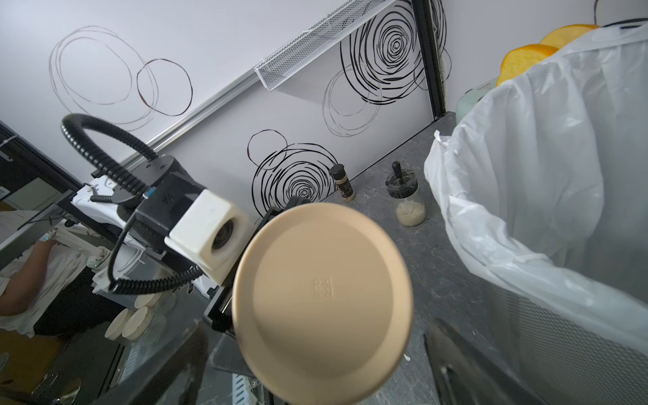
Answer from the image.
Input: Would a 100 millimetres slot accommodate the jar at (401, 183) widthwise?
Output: Yes
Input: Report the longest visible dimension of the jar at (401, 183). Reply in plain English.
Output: About 148 millimetres, I think.
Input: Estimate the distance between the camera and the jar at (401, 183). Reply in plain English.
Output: The depth is 461 millimetres.
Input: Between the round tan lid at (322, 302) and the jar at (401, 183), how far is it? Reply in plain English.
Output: Roughly 408 millimetres.
